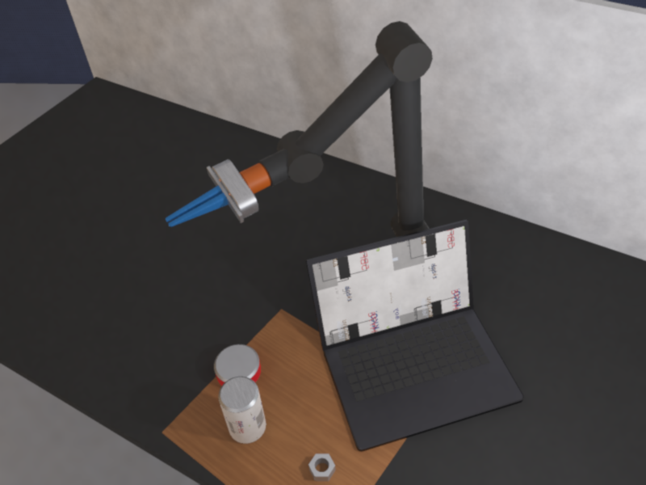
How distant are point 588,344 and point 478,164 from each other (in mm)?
448

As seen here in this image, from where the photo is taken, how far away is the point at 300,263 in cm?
136.4

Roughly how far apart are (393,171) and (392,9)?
0.417 metres

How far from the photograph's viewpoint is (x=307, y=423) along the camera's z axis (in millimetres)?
1109

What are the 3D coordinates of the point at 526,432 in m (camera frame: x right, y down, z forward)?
(0.353, 0.331, 1.081)

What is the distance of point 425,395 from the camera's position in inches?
44.22

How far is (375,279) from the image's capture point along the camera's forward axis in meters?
1.166

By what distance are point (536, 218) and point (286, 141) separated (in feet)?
2.118

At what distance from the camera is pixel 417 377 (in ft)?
3.763

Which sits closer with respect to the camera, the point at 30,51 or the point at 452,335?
the point at 452,335

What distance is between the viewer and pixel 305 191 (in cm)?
152.2

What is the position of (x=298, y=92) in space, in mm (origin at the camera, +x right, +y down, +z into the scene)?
(-60, -366, 1520)

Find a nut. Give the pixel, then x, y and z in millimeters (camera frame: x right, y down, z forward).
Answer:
(319, 460), at (-6, 367, 1049)

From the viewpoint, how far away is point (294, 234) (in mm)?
1424

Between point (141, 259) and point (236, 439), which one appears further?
point (141, 259)

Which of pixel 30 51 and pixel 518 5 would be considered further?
pixel 30 51

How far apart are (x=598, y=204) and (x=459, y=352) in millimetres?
443

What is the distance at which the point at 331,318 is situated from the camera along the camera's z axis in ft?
3.851
